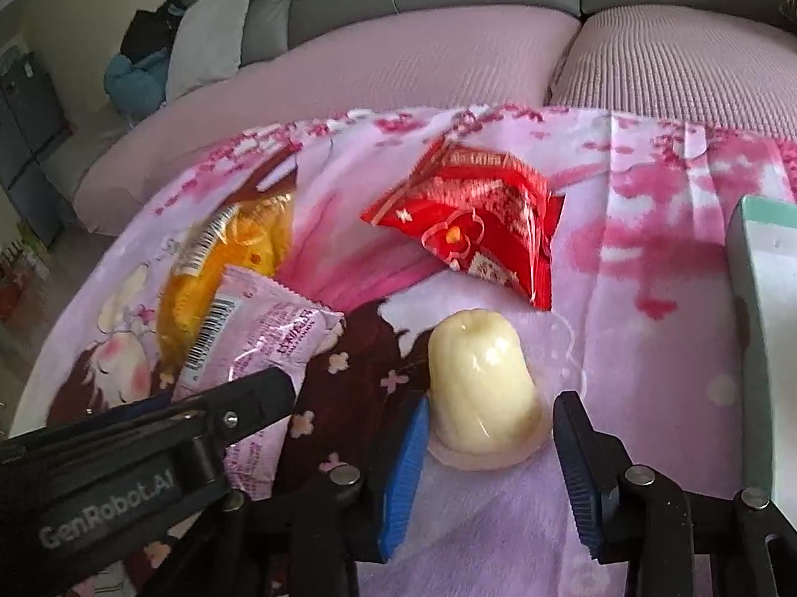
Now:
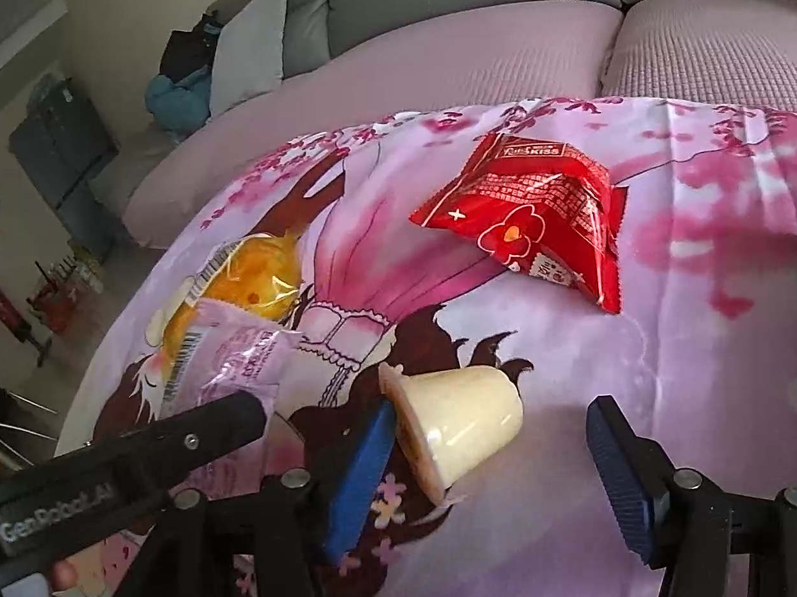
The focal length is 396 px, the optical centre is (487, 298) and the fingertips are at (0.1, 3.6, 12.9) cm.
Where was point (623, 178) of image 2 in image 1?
[560, 187]
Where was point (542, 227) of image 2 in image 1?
[482, 229]
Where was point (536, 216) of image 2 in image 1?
[477, 219]
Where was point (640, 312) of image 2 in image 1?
[569, 311]
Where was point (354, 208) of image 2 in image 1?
[304, 203]
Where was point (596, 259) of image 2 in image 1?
[530, 261]
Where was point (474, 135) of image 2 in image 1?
[424, 137]
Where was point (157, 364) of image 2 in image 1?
[111, 351]
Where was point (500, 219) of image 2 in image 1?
[443, 221]
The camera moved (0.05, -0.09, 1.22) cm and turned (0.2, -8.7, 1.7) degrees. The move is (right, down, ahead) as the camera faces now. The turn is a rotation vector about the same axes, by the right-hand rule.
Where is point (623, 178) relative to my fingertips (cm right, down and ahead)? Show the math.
In image 1: (560, 187)
Lens distortion: small
Corrected for the turn = (560, 187) rotated by (-0.2, 8.7, -1.7) degrees = (621, 181)
Shift in y = 181 − 178 = 3 px, too small to triangulate
Depth by eye ≈ 18.3 cm
Right of the camera ≈ 6.8 cm
Down from the camera ≈ -6.0 cm
Offset = (right, down, depth) − fingertips = (6.8, -6.0, 18.3) − (0.1, 3.6, 12.9) = (6.7, -9.6, 5.4) cm
Would closing now pinch that exact spot? no
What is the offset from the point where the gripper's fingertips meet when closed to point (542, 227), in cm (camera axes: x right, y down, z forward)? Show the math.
In image 1: (482, 229)
Lens distortion: small
Corrected for the turn = (482, 229) rotated by (-0.2, 8.7, -1.7) degrees = (540, 229)
Shift in x = 540 − 542 = -2 px, too small to triangulate
Depth by eye ≈ 14.8 cm
Right of the camera = (x − centre x) × depth / focal length = (542 − 487) × 14.8 / 396 = 2.1 cm
Down from the camera = (y − centre y) × depth / focal length = (227 − 298) × 14.8 / 396 = -2.7 cm
Offset = (right, down, depth) − fingertips = (2.1, -2.7, 14.8) − (0.1, 3.6, 12.9) = (2.0, -6.3, 1.9) cm
Would closing now pinch that exact spot? no
